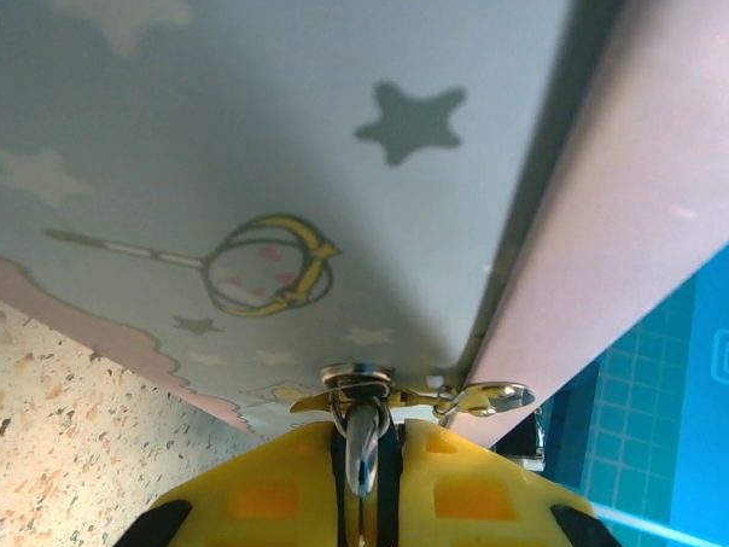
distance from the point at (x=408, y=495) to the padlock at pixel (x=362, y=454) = 0.01 meters
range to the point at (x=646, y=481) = 0.62 meters
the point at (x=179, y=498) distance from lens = 0.06 meters
